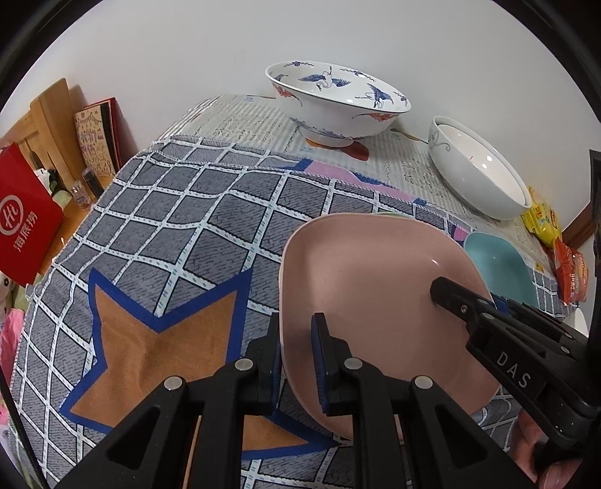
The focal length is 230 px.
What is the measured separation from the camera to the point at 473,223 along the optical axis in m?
0.223

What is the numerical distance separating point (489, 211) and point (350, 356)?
0.284 meters

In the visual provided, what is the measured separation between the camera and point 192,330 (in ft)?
0.424

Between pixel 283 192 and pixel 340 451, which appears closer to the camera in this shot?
pixel 340 451

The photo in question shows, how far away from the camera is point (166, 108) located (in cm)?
35.3

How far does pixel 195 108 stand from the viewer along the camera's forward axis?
0.947ft

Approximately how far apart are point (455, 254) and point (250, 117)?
304mm

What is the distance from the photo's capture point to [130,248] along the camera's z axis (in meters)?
0.147

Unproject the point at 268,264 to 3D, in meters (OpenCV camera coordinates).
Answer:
(-0.020, 0.002, 0.166)

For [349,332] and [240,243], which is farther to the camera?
[240,243]

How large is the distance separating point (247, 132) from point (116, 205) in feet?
0.587

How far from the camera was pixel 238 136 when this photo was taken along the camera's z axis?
249 mm

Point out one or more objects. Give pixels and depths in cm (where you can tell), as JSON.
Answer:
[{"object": "red bag", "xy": [26, 222]}, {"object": "teal plate", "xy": [500, 263]}, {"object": "brown star", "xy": [158, 339], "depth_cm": 11.8}, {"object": "pink square plate", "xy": [376, 286], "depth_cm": 15.2}, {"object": "blue-and-white crane bowl", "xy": [334, 102], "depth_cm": 17.1}]

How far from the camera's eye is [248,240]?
16.7cm

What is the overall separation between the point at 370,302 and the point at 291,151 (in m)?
0.190

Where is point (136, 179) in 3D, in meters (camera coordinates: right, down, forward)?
(-0.173, -0.089, 0.195)

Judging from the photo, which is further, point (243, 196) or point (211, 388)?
point (243, 196)

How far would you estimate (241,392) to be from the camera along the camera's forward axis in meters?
0.068
